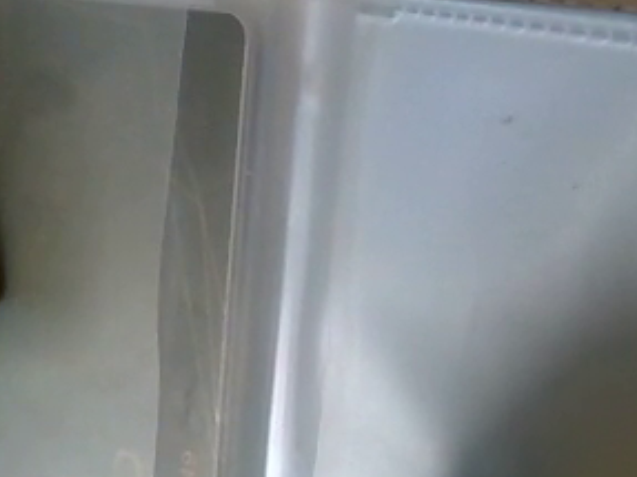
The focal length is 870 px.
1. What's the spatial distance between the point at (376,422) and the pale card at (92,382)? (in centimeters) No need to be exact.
5
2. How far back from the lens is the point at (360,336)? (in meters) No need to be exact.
0.10
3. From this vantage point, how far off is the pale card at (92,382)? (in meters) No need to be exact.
0.13
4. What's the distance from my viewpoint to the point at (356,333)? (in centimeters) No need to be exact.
10
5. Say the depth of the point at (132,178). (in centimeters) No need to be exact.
12
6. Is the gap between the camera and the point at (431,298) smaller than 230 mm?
yes
